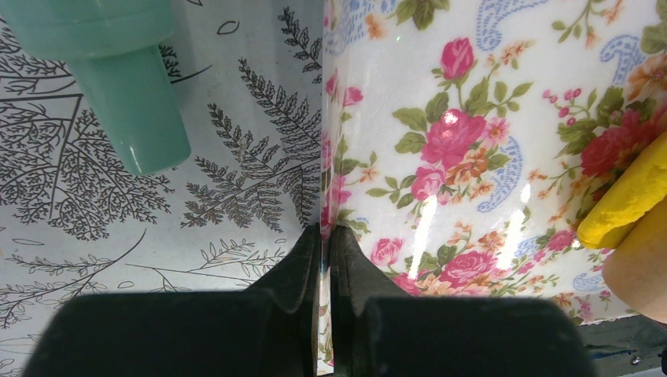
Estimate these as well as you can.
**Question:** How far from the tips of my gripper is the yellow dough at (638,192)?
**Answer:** approximately 5.3 inches

